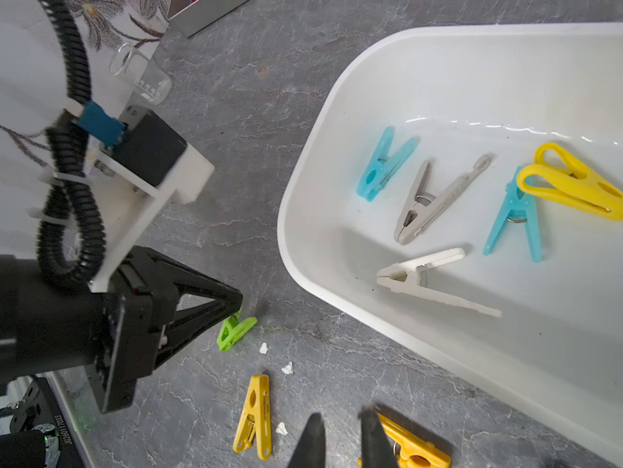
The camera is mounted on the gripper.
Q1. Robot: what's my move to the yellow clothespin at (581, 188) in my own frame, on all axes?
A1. About 13.1 cm right, 4.7 cm up and 10.0 cm forward.

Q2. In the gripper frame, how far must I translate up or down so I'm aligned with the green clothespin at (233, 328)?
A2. The TCP, moving up or down in the gripper's own frame to center on the green clothespin at (233, 328), needs to go 7.7 cm down.

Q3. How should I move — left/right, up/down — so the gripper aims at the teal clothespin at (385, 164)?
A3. Shift 3.5 cm right and 4.6 cm up.

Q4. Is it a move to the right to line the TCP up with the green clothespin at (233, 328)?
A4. No

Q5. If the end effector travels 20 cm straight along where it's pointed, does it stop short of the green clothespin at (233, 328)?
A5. No

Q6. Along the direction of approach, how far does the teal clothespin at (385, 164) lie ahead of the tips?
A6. That'd be 17.2 cm.

